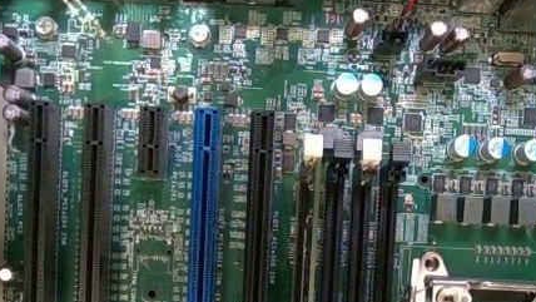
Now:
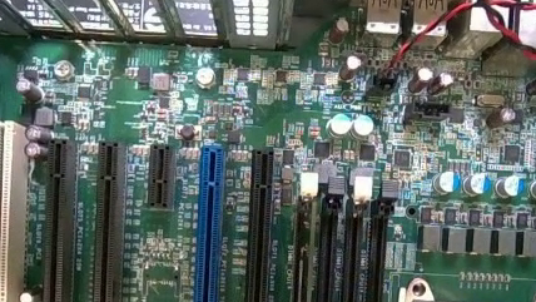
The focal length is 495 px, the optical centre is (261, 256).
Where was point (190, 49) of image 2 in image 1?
[183, 4]
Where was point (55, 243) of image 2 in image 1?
[37, 214]
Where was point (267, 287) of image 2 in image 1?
[268, 263]
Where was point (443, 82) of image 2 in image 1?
[459, 36]
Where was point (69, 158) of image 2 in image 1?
[52, 122]
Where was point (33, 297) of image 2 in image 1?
[13, 273]
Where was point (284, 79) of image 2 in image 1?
[286, 37]
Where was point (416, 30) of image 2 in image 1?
out of view
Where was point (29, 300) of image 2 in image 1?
[8, 276]
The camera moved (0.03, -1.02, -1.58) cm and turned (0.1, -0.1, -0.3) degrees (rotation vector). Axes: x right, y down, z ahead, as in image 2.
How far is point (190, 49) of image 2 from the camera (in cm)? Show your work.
Same point in image 1: (183, 4)
Lens distortion: small
Corrected for the turn = (183, 4) rotated by (-0.1, 0.1, 0.3) degrees = (185, 5)
Parallax in y = 5 - 49 = -44 px
Pixels from centre = 5 - 256 = -251 px
Depth = (focal length × move down - pixels from centre × move ahead) / parallax = (495 × (-1.02) - (-251) × (-1.58)) / (-44) = (-504.9 - 396.58) / (-44) = -901.48 / (-44) = 20.5 cm
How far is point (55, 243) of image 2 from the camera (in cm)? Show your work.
Same point in image 1: (37, 214)
Lens distortion: small
Corrected for the turn = (37, 214) rotated by (-0.1, 0.1, 0.3) degrees = (38, 214)
Parallax in y = 214 - 243 = -29 px
Pixels from centre = 214 - 256 = -42 px
Depth = (focal length × move down - pixels from centre × move ahead) / parallax = (495 × (-1.02) - (-42) × (-1.58)) / (-29) = (-504.9 - 66.36) / (-29) = -571.26 / (-29) = 19.7 cm
